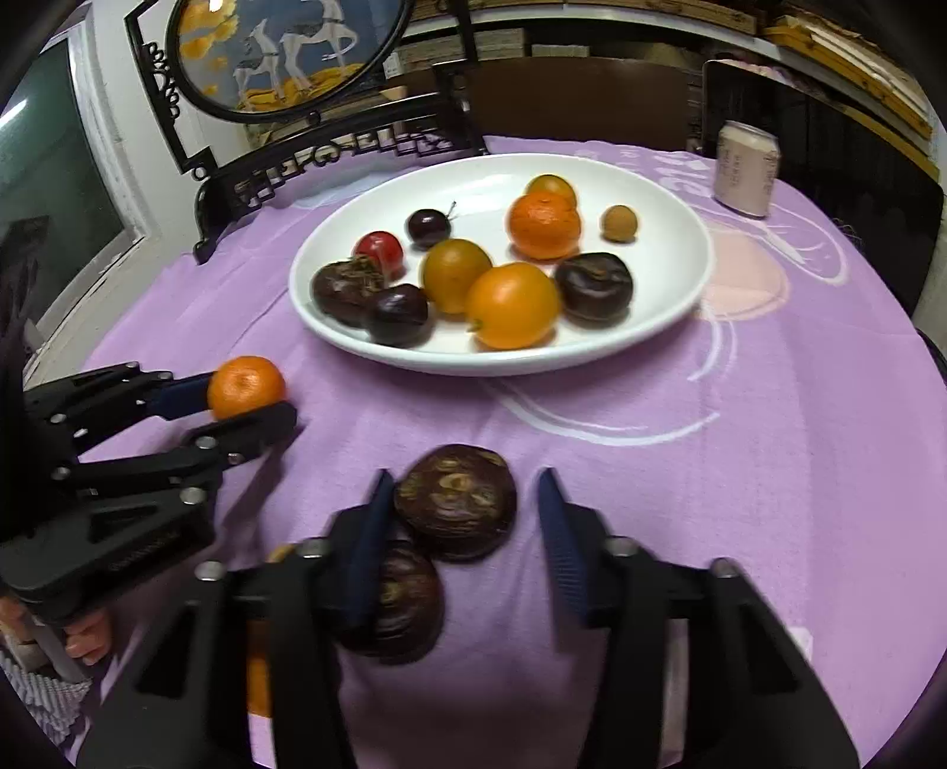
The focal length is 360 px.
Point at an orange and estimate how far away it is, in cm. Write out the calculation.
Position in the image: (514, 305)
Edges: (468, 317), (559, 295)
Size in pixels = √((559 − 468)² + (317 − 295)²) = 94 px
Actual size ≈ 3.9 cm
Distance from the camera = focal length × actual size ÷ size in pixels = 360 × 3.9 ÷ 94 = 14.9 cm
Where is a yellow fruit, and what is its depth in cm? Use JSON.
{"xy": [455, 262], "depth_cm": 15.8}
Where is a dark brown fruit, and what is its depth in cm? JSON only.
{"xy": [455, 500], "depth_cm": 10.7}
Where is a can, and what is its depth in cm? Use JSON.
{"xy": [738, 183], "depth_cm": 23.0}
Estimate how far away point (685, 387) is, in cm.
14.2
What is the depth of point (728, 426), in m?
0.125
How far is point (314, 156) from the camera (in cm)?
36.0
